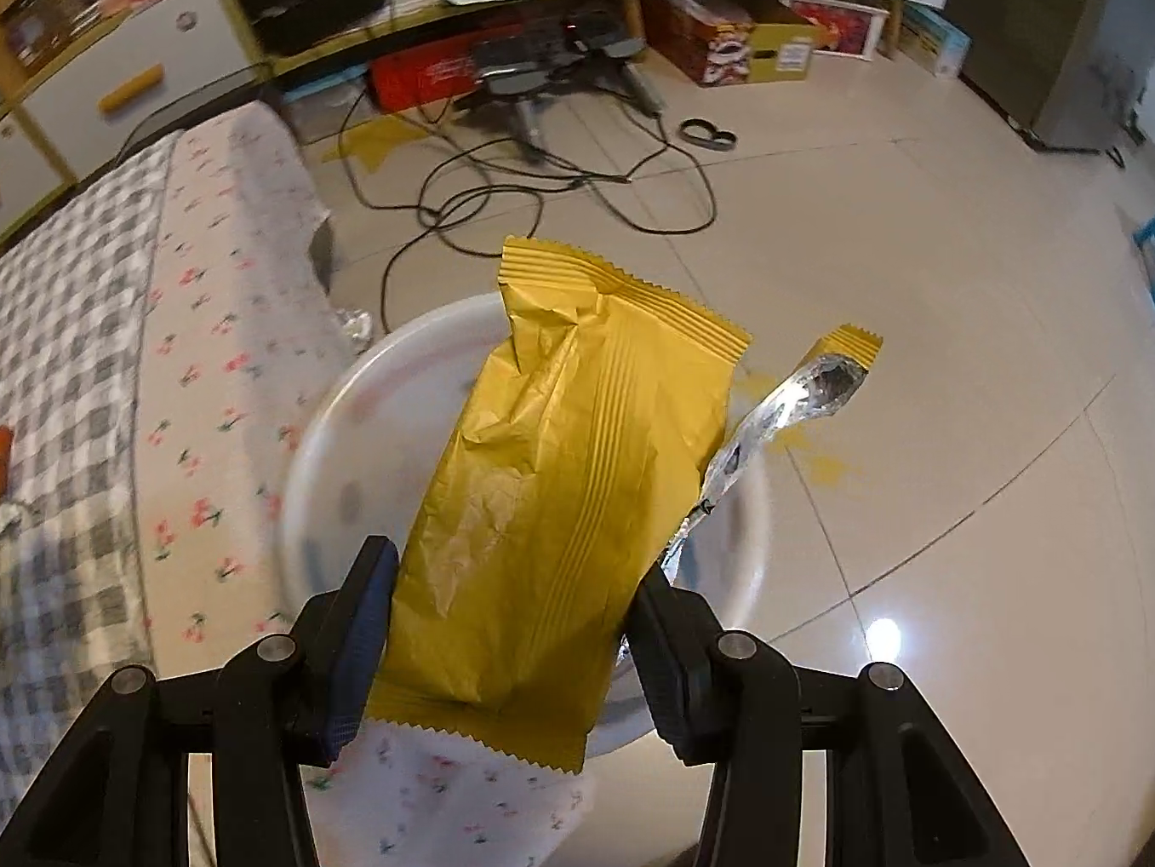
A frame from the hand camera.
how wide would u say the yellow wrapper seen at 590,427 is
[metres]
~0.049 m.
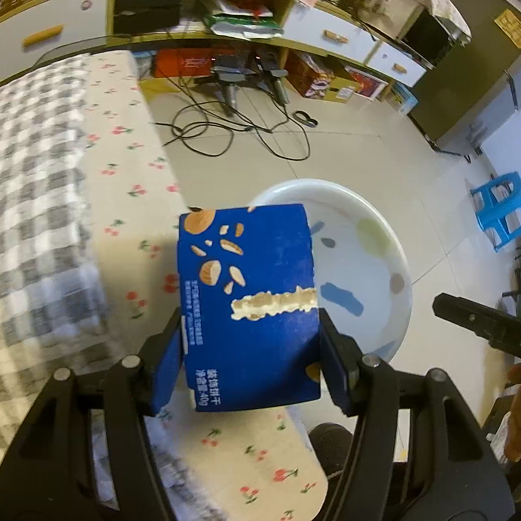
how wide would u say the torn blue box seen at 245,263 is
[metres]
~0.056 m.
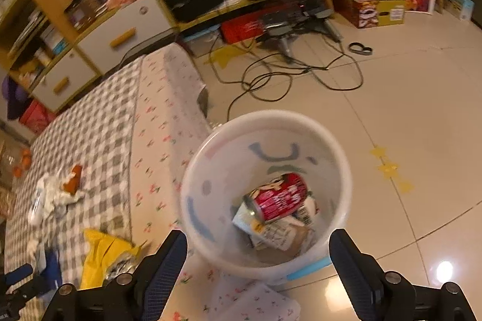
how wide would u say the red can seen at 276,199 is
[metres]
~0.052 m.
